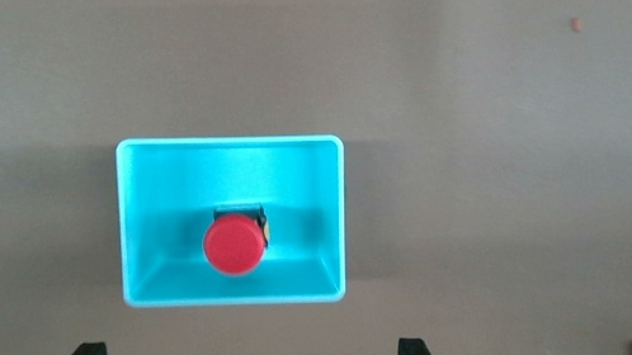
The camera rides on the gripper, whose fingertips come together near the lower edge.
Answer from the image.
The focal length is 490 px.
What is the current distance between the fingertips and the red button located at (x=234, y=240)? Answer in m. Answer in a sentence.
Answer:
The red button located at (x=234, y=240) sits 0.143 m from the gripper's fingertips.
